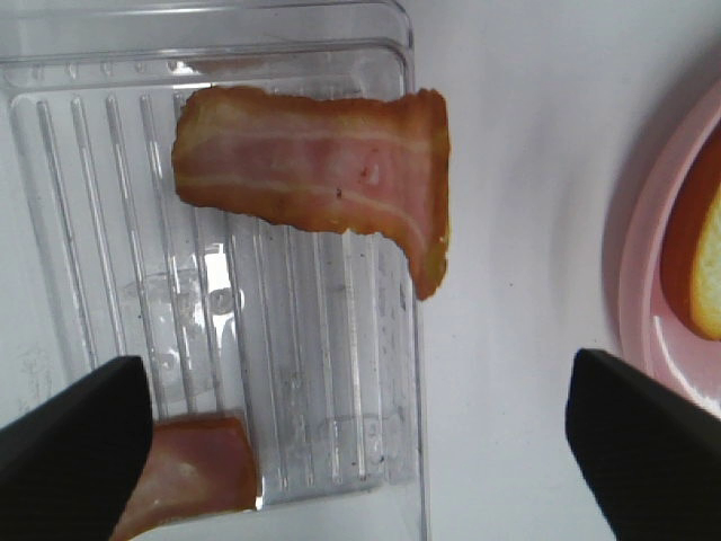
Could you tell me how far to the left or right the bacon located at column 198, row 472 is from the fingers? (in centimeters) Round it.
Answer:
left 6
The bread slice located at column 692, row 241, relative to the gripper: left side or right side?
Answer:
right
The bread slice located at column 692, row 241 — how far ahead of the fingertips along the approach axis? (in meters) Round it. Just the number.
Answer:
0.10
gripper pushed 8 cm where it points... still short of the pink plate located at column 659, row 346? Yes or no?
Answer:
Yes
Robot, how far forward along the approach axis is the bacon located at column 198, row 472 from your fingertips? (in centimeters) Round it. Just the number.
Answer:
7
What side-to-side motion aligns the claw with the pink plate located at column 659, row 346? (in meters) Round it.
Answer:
right 0.13
